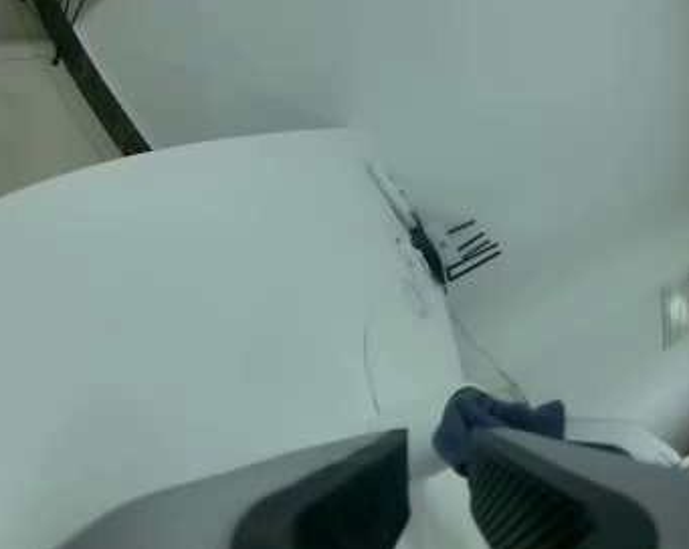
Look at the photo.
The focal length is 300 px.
Question: Let me know the depth of the spot at (241, 221). Use millimetres. Return JSON.
Answer: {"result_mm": 280}

Question: Taking depth into account, what's the distance between the spot at (538, 208) and the spot at (603, 95)? Use millimetres. Return JSON.
Answer: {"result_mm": 506}

Question: From the camera, how far is the spot at (538, 208)? Use millimetres. Return JSON.
Answer: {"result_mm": 1006}

Question: Camera distance of the spot at (603, 95)? Use millimetres. Return JSON.
Answer: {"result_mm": 757}

Question: What is the depth value of the spot at (534, 323)? Use millimetres. Return JSON.
Answer: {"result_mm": 1127}

